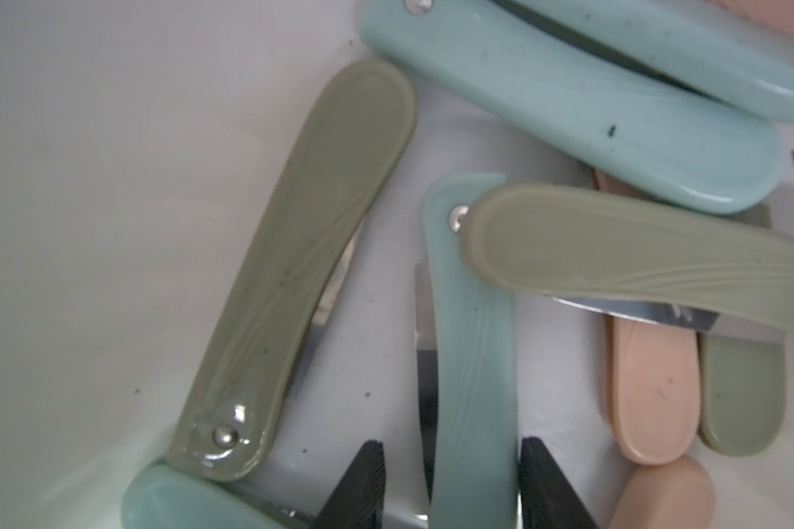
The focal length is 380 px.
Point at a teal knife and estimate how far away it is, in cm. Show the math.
Location: (468, 341)
Endpoints: (438, 375), (516, 374)
Apparent size = √((516 − 438)² + (375 − 374)²) = 78 px
True size ≈ 1.7 cm
Depth = focal length × true size ÷ apparent size = 380 × 1.7 ÷ 78 = 8.3 cm
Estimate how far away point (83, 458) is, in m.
0.09
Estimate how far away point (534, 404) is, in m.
0.10
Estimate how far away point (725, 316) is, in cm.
8.7
